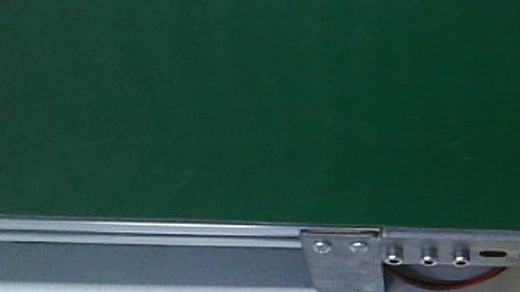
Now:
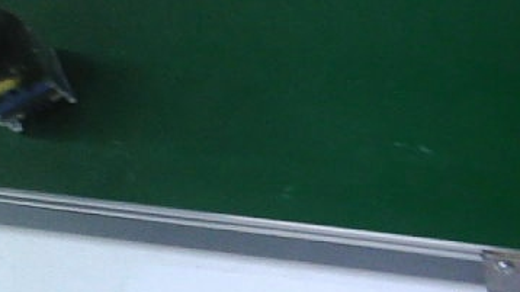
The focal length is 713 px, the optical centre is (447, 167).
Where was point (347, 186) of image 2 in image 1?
[166, 177]
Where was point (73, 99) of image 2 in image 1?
out of view
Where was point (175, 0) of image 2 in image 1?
out of view
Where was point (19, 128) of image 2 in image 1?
out of view
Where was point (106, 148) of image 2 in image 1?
out of view
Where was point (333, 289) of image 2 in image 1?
out of view
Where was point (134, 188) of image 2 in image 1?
out of view
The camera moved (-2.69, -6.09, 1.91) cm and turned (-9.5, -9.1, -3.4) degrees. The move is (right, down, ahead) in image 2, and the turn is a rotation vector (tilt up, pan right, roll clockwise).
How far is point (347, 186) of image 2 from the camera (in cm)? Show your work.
Same point in image 1: (166, 177)
Lens distortion: small
Corrected for the turn = (166, 177) rotated by (9.5, 9.1, 3.4) degrees = (291, 47)
Parallax in y = 47 − 186 = -139 px
Pixels from centre = 47 − 167 = -120 px
Depth = (focal length × move down − pixels from centre × move ahead) / parallax = (713 × (-6.09) − (-120) × 1.91) / (-139) = (-4342.17 − (-229.2)) / (-139) = -4112.97 / (-139) = 29.6 cm
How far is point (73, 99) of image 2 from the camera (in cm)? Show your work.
Same point in image 1: out of view, so can't triangulate
Depth ≈ 31.9 cm
